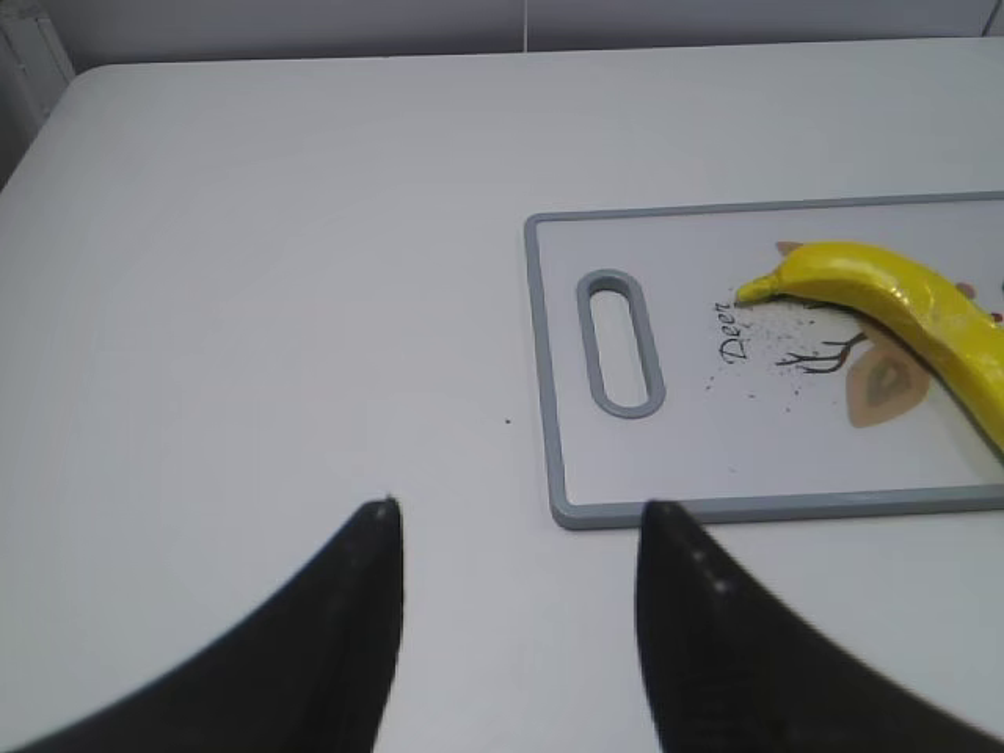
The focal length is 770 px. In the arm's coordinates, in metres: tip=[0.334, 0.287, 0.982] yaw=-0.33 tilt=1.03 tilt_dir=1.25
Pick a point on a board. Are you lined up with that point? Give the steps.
Board: at (782, 408)
Where the gripper would land if it went straight down: below the picture
Error right in the picture: about 0.141 m
Error up in the picture: about 0.187 m
Picture right, in the arm's axes = (cos(yaw), sin(yaw)) = (cos(-0.33), sin(-0.33)) = (0.946, -0.324)
Picture up, in the arm's axes = (-sin(yaw), cos(yaw)) = (0.324, 0.946)
Move = error right * picture right + error up * picture up = 0.141 * (0.946, -0.324) + 0.187 * (0.324, 0.946) = (0.194, 0.131) m
New position = tip + move = (0.334, 0.287) + (0.194, 0.131) = (0.528, 0.418) m
Length of the move = sqrt(0.194^2 + 0.131^2) = 0.234 m
Lined up (within 0.02 m)? 0.234 >= 0.02, so no
